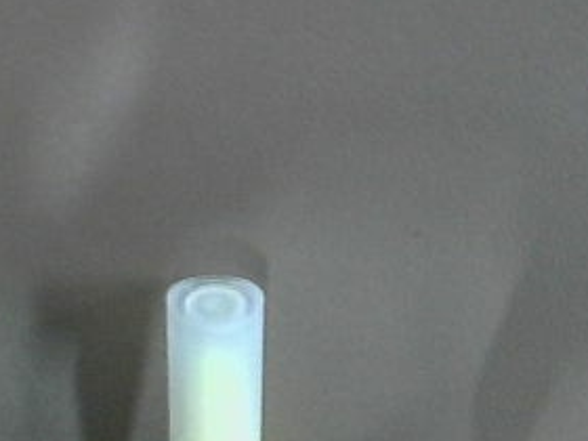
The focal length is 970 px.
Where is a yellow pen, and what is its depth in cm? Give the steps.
Pixel: (213, 309)
Edges: (171, 435), (259, 435)
Apparent size = 259 - 171 = 88 px
Physical size ~ 1.5 cm
Distance from the camera = focal length * physical size / apparent size = 970 * 1.5 / 88 = 16.5 cm
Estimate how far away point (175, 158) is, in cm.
15.5
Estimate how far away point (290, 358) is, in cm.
16.6
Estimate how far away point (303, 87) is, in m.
0.150
